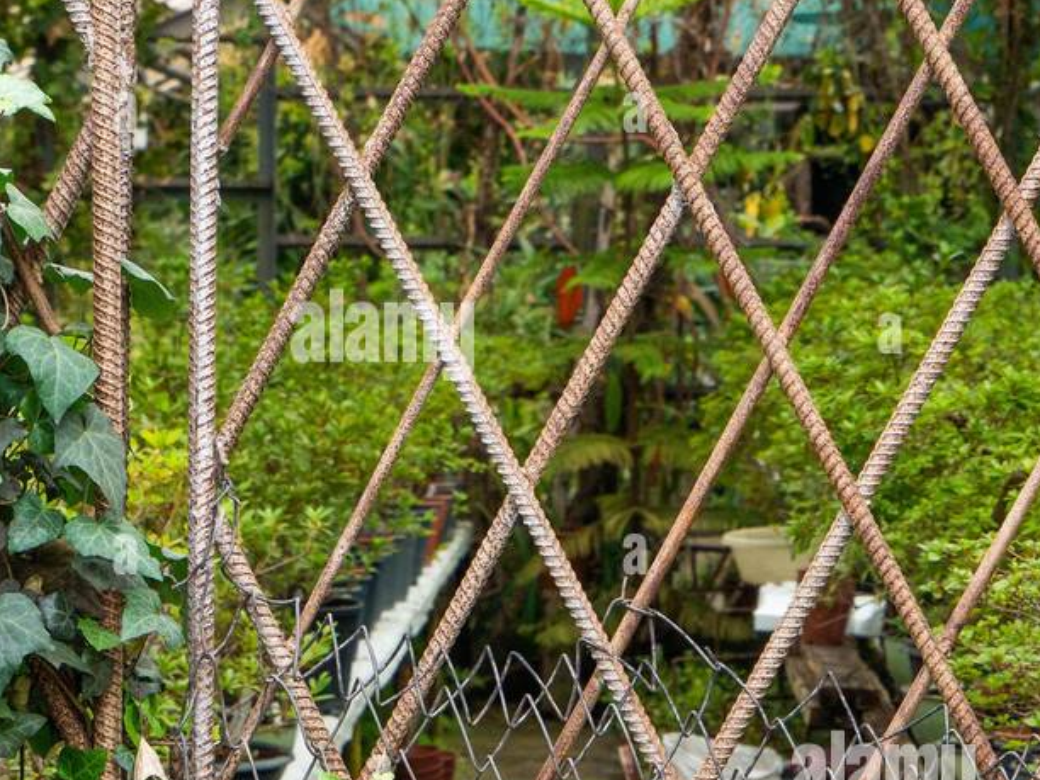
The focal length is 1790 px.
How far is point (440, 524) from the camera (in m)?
5.988
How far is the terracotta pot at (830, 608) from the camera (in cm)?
534.8
